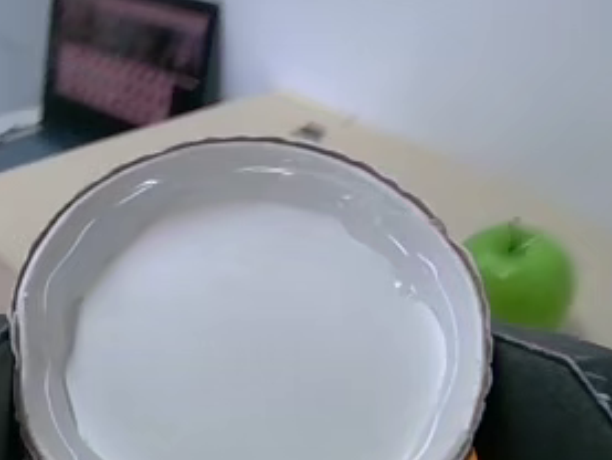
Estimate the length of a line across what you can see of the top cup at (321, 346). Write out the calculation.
Physical size ~ 5.0 cm
Opposite edges: (17, 367), (487, 335)
Size in pixels = sqrt((487 - 17)**2 + (367 - 335)**2) = 471 px
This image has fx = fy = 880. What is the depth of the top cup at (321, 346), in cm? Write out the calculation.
Depth = focal length * physical size / size in pixels = 880 * 5.0 / 471 = 9.3 cm
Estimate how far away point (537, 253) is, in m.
0.487
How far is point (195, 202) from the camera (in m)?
0.105
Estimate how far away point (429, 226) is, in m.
0.099
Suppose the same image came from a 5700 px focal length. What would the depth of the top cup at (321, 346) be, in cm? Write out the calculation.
Depth = focal length * physical size / size in pixels = 5700 * 5.0 / 471 = 60.5 cm
